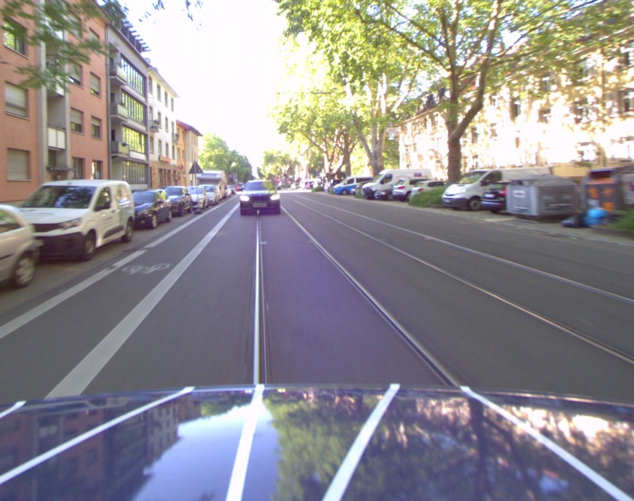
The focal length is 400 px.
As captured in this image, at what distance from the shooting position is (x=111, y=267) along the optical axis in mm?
8360

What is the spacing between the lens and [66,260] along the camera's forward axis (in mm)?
7608

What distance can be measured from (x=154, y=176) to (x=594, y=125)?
36.3 meters

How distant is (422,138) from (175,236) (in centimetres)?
4873

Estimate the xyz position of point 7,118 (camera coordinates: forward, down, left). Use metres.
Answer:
(14.58, -5.50, 13.16)

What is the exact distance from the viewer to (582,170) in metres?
30.3

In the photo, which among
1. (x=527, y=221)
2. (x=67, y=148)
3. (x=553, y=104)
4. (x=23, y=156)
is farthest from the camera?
(x=553, y=104)

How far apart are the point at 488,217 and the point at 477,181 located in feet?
9.23

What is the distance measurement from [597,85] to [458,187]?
16.3 metres

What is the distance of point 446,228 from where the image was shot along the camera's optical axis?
1362 cm

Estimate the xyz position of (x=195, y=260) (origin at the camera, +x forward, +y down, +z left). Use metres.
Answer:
(8.76, 0.21, 2.78)

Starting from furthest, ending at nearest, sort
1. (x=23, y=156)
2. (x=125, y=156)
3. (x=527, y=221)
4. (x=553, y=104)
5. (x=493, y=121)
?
(x=493, y=121) > (x=553, y=104) > (x=125, y=156) > (x=23, y=156) > (x=527, y=221)

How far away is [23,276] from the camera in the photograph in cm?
601

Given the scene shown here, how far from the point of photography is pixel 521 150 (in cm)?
3608

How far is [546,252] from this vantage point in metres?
9.81

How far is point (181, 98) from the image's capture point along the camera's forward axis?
4944 cm

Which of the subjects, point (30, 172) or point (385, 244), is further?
point (30, 172)

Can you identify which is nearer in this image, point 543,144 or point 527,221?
point 527,221

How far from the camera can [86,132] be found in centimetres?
2217

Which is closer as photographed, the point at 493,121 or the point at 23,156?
the point at 23,156

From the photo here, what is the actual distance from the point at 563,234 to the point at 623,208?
1646mm

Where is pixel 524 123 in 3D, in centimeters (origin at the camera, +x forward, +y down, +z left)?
(3522, -1092, -1712)

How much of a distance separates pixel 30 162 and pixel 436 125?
45.8 metres
